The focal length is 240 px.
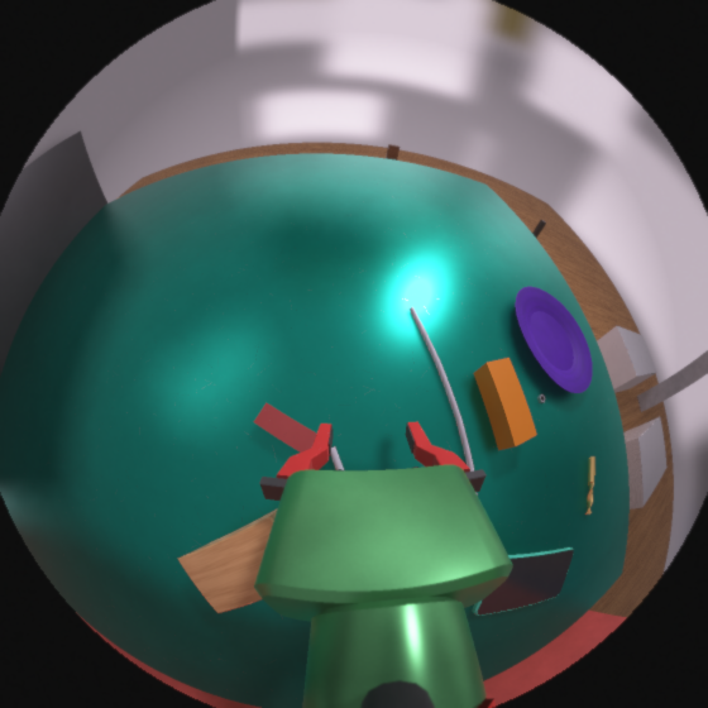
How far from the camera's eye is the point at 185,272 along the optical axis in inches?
10.29

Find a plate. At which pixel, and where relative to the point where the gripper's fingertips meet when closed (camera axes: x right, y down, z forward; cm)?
(554, 339), offset (29.3, -7.6, 10.7)

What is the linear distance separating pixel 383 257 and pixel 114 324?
403mm

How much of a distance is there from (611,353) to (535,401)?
1.80 m

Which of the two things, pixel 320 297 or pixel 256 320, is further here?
pixel 320 297

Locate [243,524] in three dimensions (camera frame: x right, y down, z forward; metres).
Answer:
(-0.091, 0.139, 0.144)

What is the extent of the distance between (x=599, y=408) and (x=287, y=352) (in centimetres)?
46.8

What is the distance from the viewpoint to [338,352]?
226 millimetres

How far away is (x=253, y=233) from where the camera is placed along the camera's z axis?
1.008ft

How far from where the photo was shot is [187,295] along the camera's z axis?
24.3 centimetres

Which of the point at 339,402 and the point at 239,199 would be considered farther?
the point at 239,199

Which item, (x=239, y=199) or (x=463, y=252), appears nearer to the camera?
(x=463, y=252)

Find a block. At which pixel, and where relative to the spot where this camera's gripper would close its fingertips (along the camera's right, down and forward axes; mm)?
[285, 429], offset (-66, 6, 16)

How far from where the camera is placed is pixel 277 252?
28.8 centimetres

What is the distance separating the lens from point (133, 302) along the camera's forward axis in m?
0.23

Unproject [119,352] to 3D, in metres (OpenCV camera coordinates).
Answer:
(-0.299, -0.002, 0.195)

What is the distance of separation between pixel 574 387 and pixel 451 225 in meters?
0.35

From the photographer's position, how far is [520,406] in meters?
0.19

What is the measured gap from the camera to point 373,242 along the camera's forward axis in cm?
31.5
